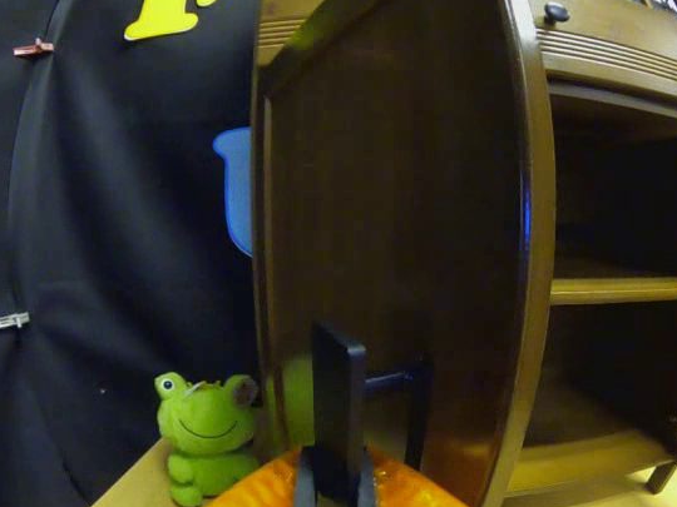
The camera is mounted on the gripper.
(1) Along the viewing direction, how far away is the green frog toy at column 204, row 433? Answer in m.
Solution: That's 0.457 m.
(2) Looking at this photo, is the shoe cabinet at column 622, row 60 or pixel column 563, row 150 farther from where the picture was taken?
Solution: Farther: pixel column 563, row 150
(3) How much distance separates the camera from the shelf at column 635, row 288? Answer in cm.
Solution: Estimated at 33.5 cm.
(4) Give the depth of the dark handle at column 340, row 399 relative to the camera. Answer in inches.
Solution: Its depth is about 4.2 in.
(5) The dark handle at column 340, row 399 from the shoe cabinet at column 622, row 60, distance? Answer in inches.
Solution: Approximately 17.3 in.
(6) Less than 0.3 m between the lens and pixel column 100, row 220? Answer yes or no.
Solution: No
